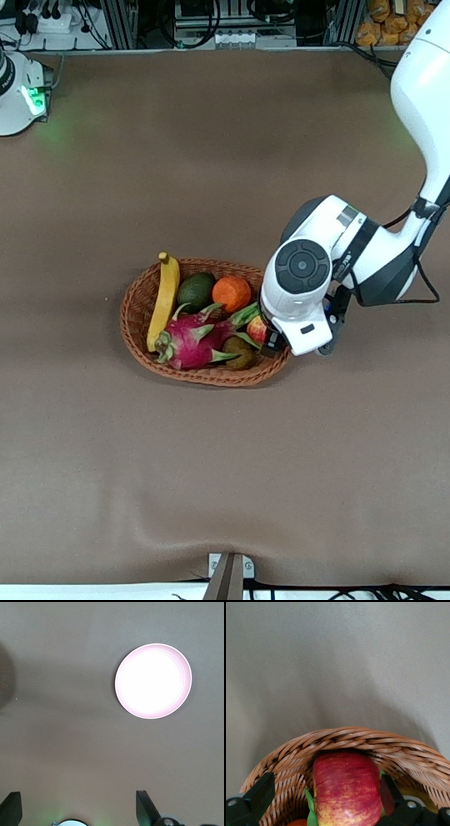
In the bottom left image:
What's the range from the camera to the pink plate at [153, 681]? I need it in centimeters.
51.9
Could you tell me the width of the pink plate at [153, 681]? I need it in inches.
7.7
